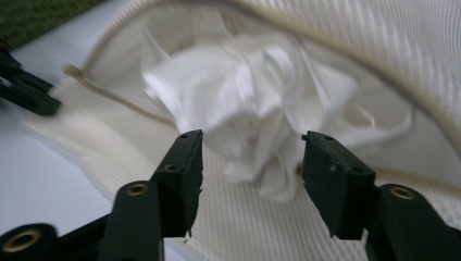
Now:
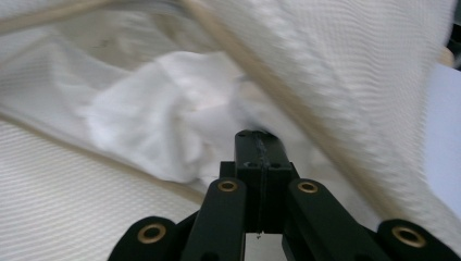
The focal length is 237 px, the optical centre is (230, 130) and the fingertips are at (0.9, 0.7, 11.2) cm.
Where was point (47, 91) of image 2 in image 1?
[140, 81]
